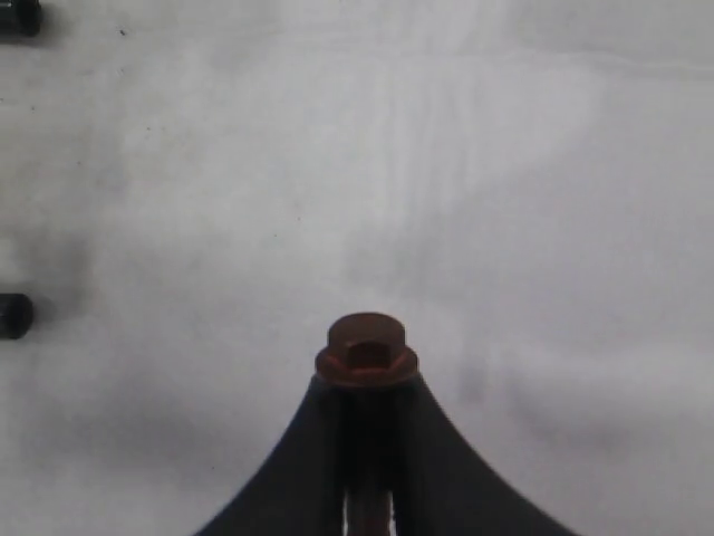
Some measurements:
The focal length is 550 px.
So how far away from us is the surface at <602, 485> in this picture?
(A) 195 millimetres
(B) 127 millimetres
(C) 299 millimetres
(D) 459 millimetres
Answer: A
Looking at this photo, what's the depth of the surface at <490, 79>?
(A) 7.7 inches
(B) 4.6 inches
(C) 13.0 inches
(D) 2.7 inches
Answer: A
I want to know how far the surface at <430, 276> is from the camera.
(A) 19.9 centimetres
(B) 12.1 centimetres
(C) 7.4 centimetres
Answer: A
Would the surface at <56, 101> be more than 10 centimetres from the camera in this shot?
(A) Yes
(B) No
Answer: A
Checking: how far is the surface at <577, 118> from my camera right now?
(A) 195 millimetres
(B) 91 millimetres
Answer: A
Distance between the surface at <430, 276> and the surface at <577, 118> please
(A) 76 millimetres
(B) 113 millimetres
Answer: A
